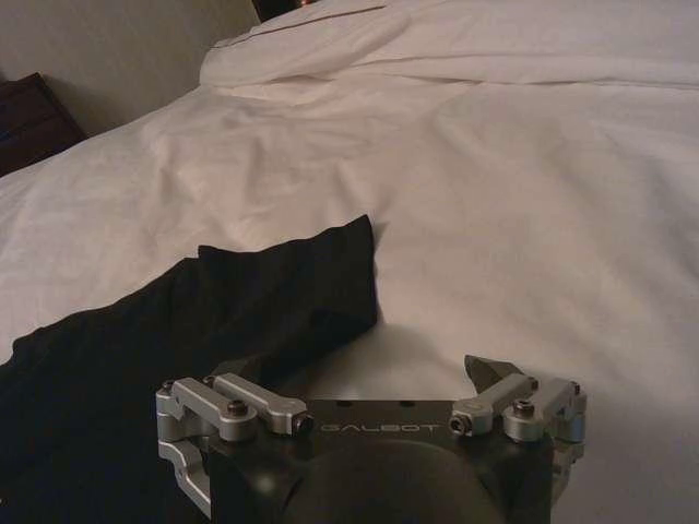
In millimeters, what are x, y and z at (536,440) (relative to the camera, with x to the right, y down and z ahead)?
(53, 49, 118)

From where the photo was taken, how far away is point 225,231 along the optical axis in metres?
0.451

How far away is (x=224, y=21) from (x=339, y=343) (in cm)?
355.3

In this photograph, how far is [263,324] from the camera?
301 mm

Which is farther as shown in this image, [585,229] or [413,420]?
[585,229]

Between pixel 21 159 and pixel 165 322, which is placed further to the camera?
pixel 21 159

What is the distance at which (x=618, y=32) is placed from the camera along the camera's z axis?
352 millimetres

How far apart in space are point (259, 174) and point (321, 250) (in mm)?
224

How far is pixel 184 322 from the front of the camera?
1.092ft

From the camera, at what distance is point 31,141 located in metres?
2.426

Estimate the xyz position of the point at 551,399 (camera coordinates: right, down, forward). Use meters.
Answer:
(0.064, 0.042, 0.132)

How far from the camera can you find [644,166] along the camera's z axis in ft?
0.929

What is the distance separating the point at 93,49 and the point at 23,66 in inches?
16.54

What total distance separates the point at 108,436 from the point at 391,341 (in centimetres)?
18.6

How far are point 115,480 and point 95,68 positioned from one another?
3.379m

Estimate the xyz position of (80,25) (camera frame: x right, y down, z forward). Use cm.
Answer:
(-171.1, -155.4, 274.7)

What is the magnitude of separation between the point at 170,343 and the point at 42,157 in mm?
2780

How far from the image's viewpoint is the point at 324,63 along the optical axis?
78.3 centimetres

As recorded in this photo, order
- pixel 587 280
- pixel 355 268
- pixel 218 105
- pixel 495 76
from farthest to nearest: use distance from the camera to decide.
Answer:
pixel 218 105 → pixel 495 76 → pixel 355 268 → pixel 587 280

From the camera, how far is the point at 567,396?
14.0 cm

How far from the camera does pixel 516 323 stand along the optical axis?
231mm

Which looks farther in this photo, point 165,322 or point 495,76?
point 495,76

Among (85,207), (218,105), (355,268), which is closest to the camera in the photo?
(355,268)
